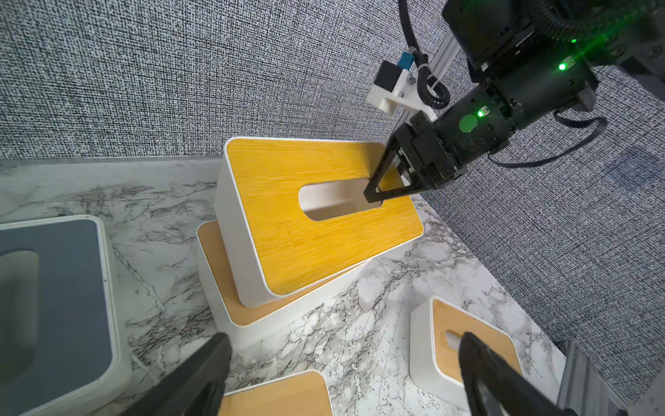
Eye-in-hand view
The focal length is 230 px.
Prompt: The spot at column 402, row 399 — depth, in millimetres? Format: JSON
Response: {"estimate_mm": 330}

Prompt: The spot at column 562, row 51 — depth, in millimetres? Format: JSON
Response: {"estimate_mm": 167}

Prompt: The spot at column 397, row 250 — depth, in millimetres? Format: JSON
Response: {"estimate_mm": 526}

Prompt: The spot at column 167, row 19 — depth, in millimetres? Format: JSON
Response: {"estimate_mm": 339}

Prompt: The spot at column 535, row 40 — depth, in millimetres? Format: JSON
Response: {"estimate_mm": 176}

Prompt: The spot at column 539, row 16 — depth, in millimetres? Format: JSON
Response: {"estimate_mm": 160}

